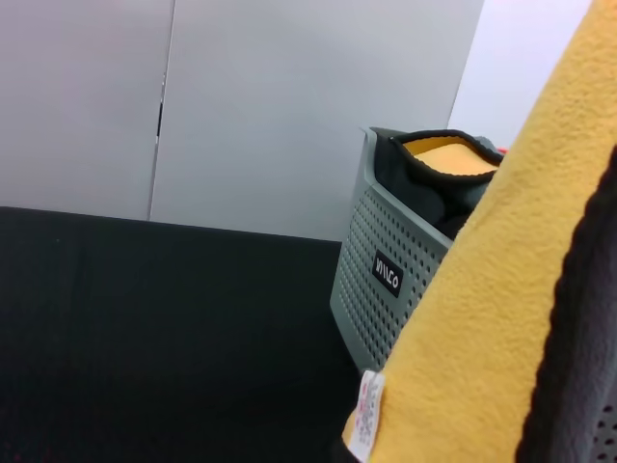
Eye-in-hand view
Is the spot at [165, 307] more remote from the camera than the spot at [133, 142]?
No.
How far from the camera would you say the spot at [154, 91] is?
70.3 centimeters.
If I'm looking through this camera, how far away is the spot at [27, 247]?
58.8 centimeters.
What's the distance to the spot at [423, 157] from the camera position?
53.8 centimeters.
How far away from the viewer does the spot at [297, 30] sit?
72.3 centimeters.
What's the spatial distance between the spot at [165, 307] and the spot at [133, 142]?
26.7 centimeters.
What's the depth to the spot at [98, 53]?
67.1 centimeters.
